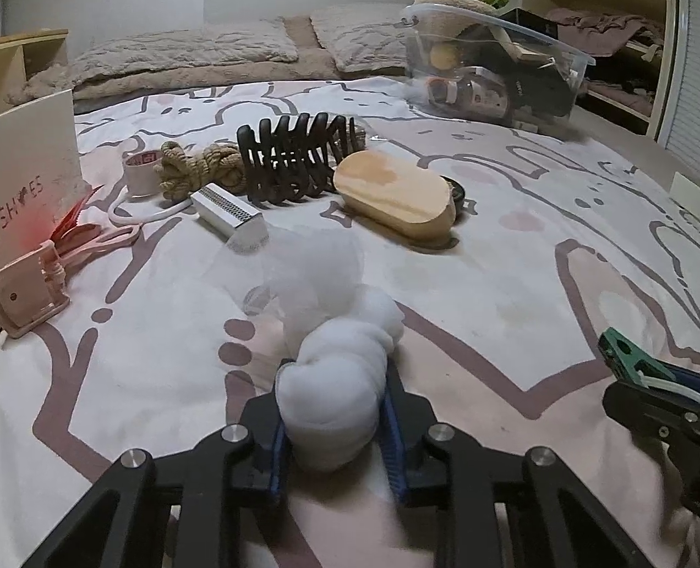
Between pixel <77, 365> and pixel <416, 134>, the one that lies farther from the camera is pixel <416, 134>.
Between pixel <381, 104> and pixel <556, 162>, the one that lies farther from the camera is pixel <381, 104>.
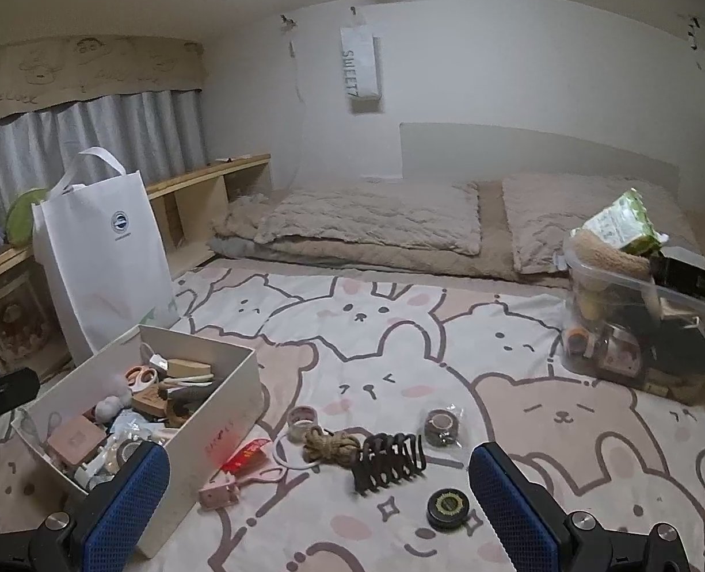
Between pixel <153, 435> and pixel <418, 164>, the one that lies farther from the camera is pixel <418, 164>.
Between pixel <263, 153> and pixel <575, 382>, the one that lies farther from the camera is pixel <263, 153>.
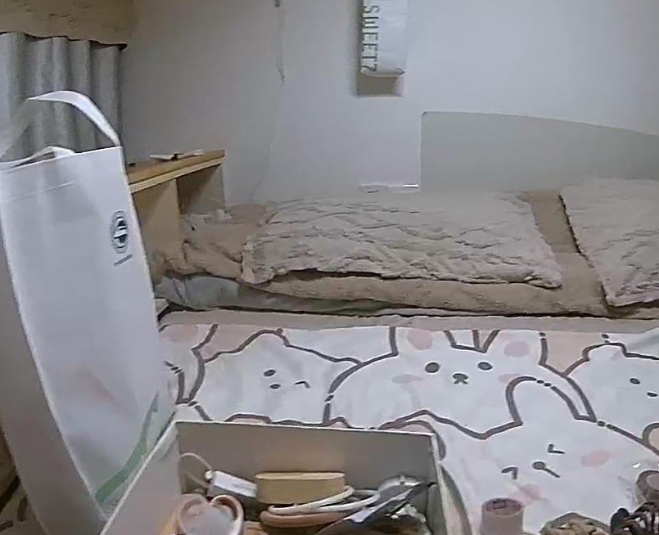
Between pixel <277, 41> and pixel <147, 210>, the one that lies farther from the camera is pixel <277, 41>.
Between pixel <376, 307> and pixel <178, 472>, the one that lies farther from the camera is pixel <376, 307>.
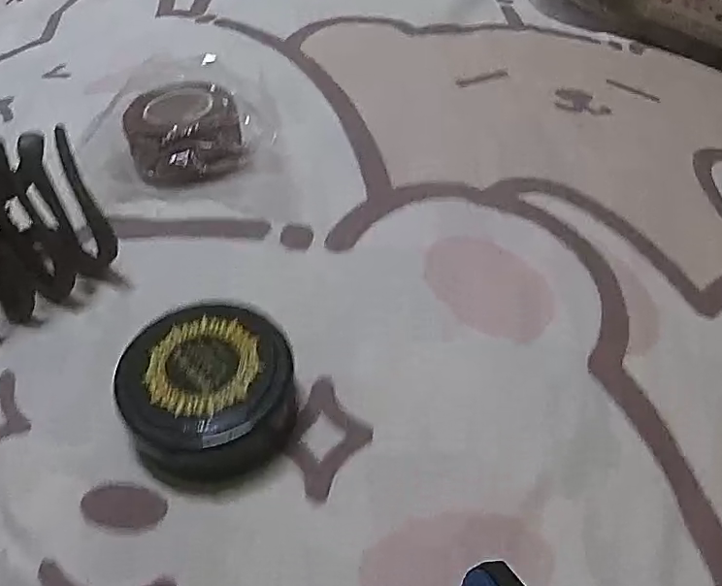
Between pixel <298, 341> and pixel <246, 575>, the one that lies farther from the camera is pixel <298, 341>.
Between pixel <243, 211> and pixel <705, 526>, the one that lies farther from the camera is pixel <243, 211>.
